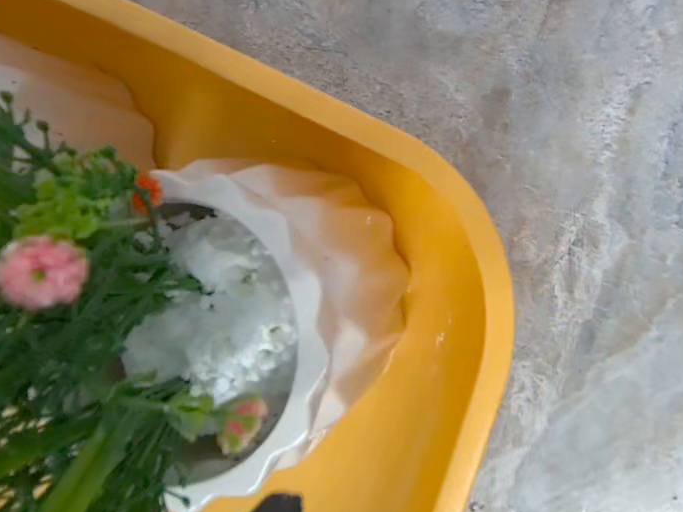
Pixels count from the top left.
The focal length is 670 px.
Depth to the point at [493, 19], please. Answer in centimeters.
24.6
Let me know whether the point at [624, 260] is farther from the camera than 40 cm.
No
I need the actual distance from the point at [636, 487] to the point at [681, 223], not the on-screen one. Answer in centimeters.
9.3
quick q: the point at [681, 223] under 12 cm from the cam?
No
